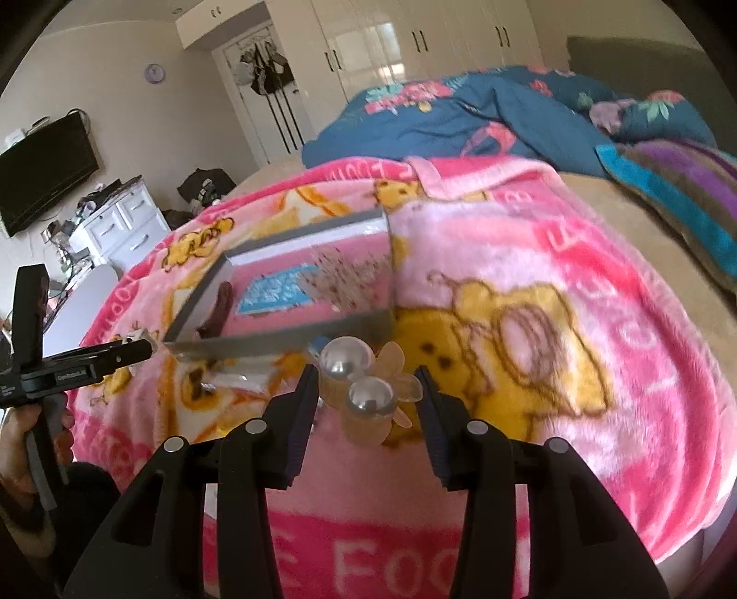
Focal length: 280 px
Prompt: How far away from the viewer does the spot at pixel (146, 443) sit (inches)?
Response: around 8.8 in

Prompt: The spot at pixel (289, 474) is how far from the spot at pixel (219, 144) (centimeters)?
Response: around 329.6 cm

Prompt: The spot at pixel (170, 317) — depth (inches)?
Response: around 16.5 in

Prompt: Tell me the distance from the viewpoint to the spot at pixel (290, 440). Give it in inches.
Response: around 2.8 in

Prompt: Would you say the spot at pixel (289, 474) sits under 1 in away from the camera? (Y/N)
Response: N

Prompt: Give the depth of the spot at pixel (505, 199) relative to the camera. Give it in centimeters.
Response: around 40.6 cm

